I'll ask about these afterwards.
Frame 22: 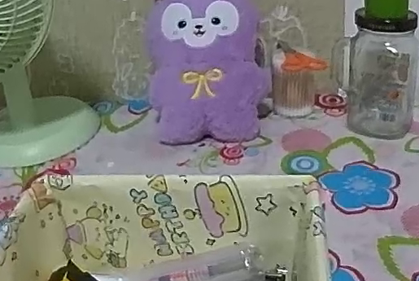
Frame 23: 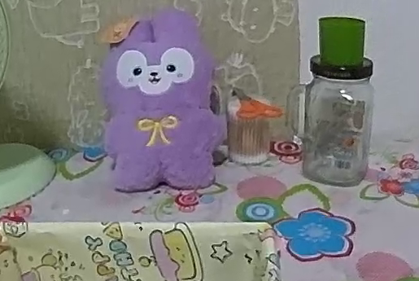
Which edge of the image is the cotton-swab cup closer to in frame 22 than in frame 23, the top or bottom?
Top

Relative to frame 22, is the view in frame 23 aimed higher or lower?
Higher

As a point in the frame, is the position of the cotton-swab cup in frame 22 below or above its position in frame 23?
Above

